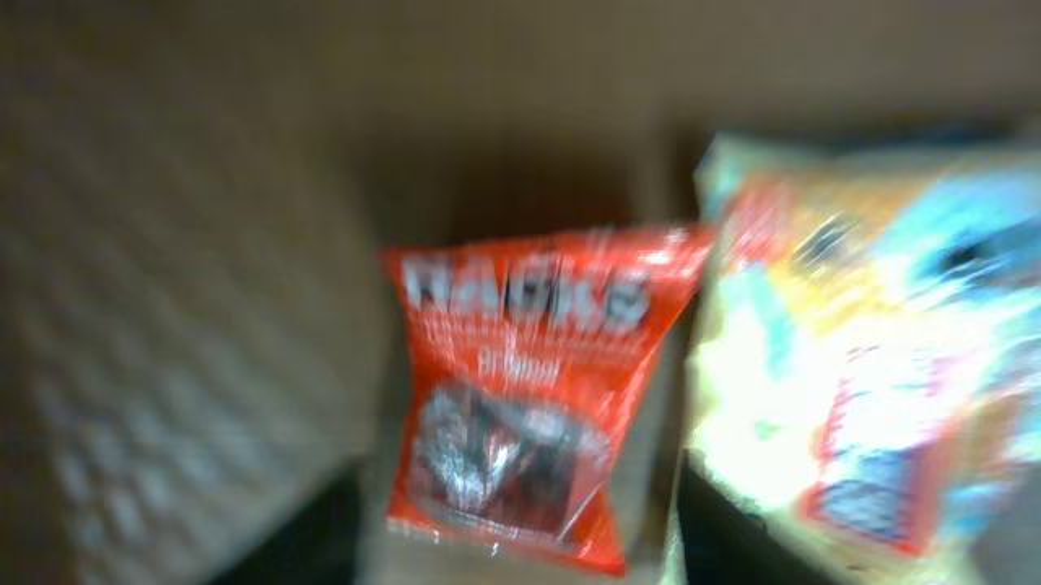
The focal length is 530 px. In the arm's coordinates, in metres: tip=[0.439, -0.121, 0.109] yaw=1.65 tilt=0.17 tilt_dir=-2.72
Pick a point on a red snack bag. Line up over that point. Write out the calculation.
Red snack bag: at (540, 314)
Where the gripper would land: (534, 325)
Gap right in the picture: about 0.002 m
Gap up in the picture: about 0.004 m
Picture right, in the arm's axes = (cos(yaw), sin(yaw)) = (cos(1.65), sin(1.65)) = (-0.079, 0.997)
Picture up, in the arm's axes = (-sin(yaw), cos(yaw)) = (-0.997, -0.079)
Move = gap right * picture right + gap up * picture up = 0.002 * (-0.079, 0.997) + 0.004 * (-0.997, -0.079) = (-0.004, 0.002) m
Target = tip + move = (0.439, -0.121) + (-0.004, 0.002) = (0.435, -0.119) m
Distance to move = sqrt((-0.004)^2 + 0.002^2) = 0.004 m
Lined up to begin with (within 0.02 m)? 0.004 < 0.02, so yes
